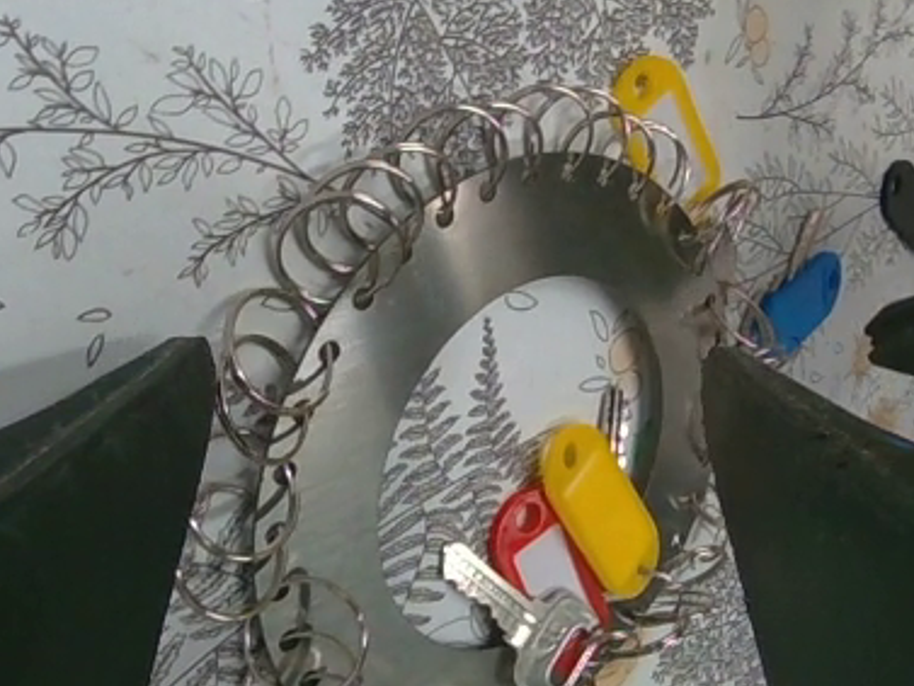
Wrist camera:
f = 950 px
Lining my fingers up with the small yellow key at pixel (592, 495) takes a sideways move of 3.1 centimetres to the right.
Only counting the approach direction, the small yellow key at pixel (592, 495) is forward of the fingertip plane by 1.6 centimetres.
